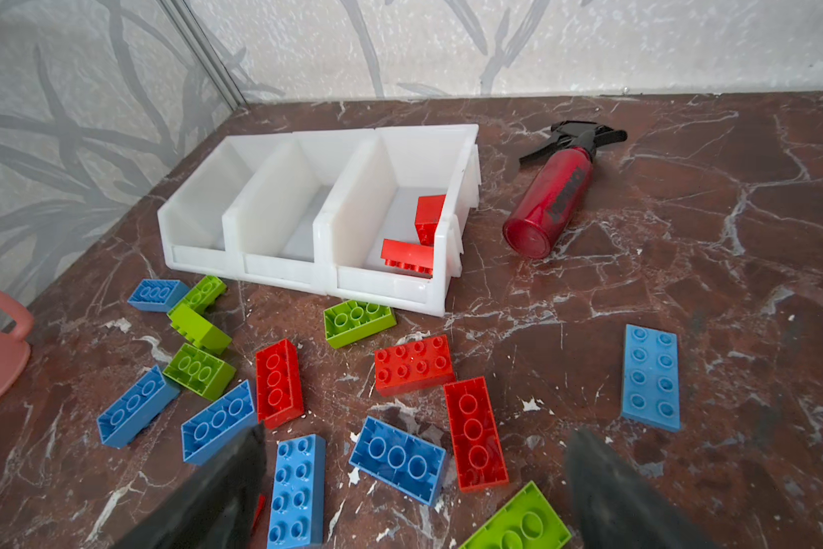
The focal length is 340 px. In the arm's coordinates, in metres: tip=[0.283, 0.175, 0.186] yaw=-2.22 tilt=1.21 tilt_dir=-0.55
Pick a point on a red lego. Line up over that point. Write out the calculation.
Red lego: at (481, 468)
Going straight down, the gripper lands at: (477, 516)
Error right in the picture ≈ 0.009 m
Error up in the picture ≈ 0.022 m
Picture right, in the arm's axes = (cos(yaw), sin(yaw)) = (cos(-2.22), sin(-2.22)) = (-0.605, -0.797)
Picture up, in the arm's axes = (-sin(yaw), cos(yaw)) = (0.797, -0.605)
Move = error right × picture right + error up × picture up = 0.009 × (-0.605, -0.797) + 0.022 × (0.797, -0.605) = (0.012, -0.020) m
Target = tip + move = (0.283, 0.175) + (0.012, -0.020) = (0.295, 0.155) m
Distance to move = √(0.012² + (-0.020)²) = 0.023 m
Lined up before moving (within 0.02 m)? 0.023 ≥ 0.02, so no
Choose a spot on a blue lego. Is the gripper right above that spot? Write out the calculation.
Blue lego: at (649, 394)
Going straight down, the gripper lands at: (477, 516)
Error right in the picture ≈ 0.126 m
Error up in the picture ≈ 0.057 m
Picture right, in the arm's axes = (cos(yaw), sin(yaw)) = (cos(-2.22), sin(-2.22)) = (-0.605, -0.797)
Picture up, in the arm's axes = (-sin(yaw), cos(yaw)) = (0.797, -0.605)
Move = error right × picture right + error up × picture up = 0.126 × (-0.605, -0.797) + 0.057 × (0.797, -0.605) = (-0.031, -0.135) m
Target = tip + move = (0.283, 0.175) + (-0.031, -0.135) = (0.252, 0.040) m
Distance to move = √((-0.031)² + (-0.135)²) = 0.139 m
Lined up (within 0.02 m)? 0.139 ≥ 0.02, so no
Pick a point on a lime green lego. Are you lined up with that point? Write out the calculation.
Lime green lego: at (354, 319)
Going straight down, the gripper lands at: (477, 516)
Error right in the picture ≈ -0.091 m
Error up in the picture ≈ 0.140 m
Picture right, in the arm's axes = (cos(yaw), sin(yaw)) = (cos(-2.22), sin(-2.22)) = (-0.605, -0.797)
Picture up, in the arm's axes = (-sin(yaw), cos(yaw)) = (0.797, -0.605)
Move = error right × picture right + error up × picture up = -0.091 × (-0.605, -0.797) + 0.140 × (0.797, -0.605) = (0.167, -0.012) m
Target = tip + move = (0.283, 0.175) + (0.167, -0.012) = (0.450, 0.163) m
Distance to move = √(0.167² + (-0.012)²) = 0.167 m
Lined up (within 0.02 m)? 0.167 ≥ 0.02, so no
